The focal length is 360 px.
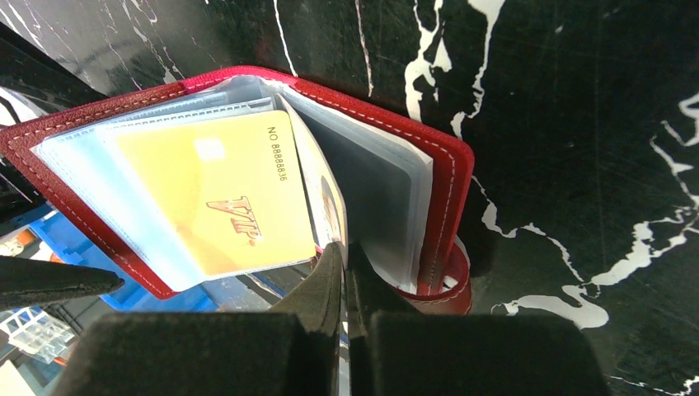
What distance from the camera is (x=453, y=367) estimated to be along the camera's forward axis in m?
0.03

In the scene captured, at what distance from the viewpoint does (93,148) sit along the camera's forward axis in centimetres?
11.0

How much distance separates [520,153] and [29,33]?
330 mm

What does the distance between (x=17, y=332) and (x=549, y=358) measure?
3.18 m

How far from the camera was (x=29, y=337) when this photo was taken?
7.401ft

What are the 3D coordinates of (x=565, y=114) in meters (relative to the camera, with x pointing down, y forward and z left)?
(-0.017, 0.070, -0.043)

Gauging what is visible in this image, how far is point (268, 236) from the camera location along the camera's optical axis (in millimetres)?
156

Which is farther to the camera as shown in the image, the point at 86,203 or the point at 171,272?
the point at 171,272

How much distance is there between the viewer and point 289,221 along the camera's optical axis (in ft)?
0.50

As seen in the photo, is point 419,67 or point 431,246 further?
point 431,246

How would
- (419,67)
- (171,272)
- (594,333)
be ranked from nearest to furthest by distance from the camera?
(419,67) → (594,333) → (171,272)

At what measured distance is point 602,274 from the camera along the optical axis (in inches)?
3.58

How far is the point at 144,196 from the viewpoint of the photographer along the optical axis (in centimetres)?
12.8

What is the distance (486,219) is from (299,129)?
63mm

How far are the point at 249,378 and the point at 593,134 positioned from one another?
74 mm

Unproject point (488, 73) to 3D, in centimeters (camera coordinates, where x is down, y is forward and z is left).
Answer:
(-2.7, 7.4, -2.9)

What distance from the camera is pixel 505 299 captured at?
12.3 cm
